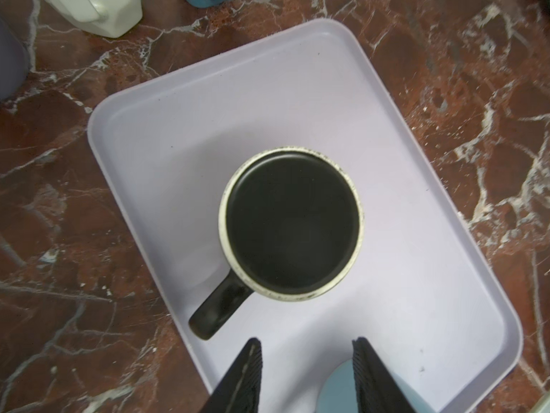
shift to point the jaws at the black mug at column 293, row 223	0.7 centimeters left / 2.4 centimeters up
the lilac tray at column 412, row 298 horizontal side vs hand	right
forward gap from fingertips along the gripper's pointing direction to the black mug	5.6 centimeters
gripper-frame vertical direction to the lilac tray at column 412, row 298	down
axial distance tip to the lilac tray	11.5 centimeters
